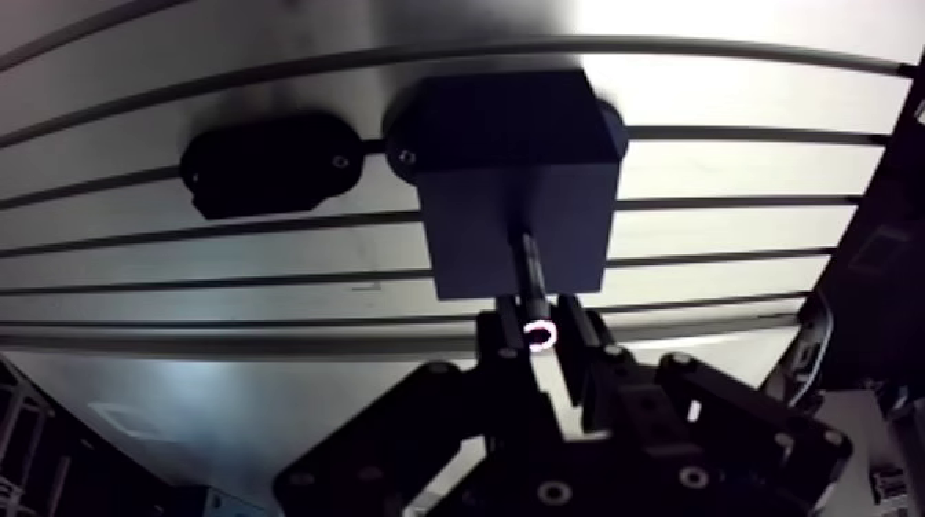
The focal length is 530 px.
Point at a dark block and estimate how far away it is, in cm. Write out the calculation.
Pixel: (512, 145)
Edge pixels: (417, 189), (617, 178)
Apparent span = sqrt((617 - 417)^2 + (189 - 178)^2) = 200 px
Actual span: about 7.3 cm
Distance = focal length * actual span / apparent span = 530 * 7.3 / 200 = 19.3 cm
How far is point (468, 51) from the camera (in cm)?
22.5
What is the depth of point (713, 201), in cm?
28.4
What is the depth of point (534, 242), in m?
0.209
